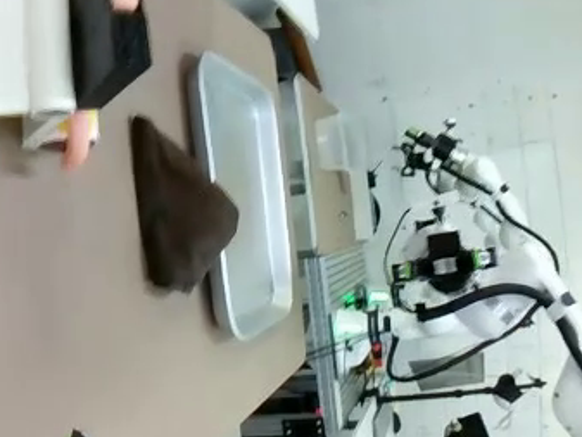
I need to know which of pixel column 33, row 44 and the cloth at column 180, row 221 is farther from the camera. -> The cloth at column 180, row 221 is more distant.
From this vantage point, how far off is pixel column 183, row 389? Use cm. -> Approximately 64.1 centimeters.
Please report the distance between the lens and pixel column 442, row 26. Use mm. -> 3668 millimeters or so.
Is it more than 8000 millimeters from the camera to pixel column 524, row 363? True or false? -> false
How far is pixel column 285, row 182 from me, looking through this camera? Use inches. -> Roughly 41.4 inches.
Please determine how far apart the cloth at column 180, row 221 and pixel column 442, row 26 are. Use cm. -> About 344.1 centimeters.
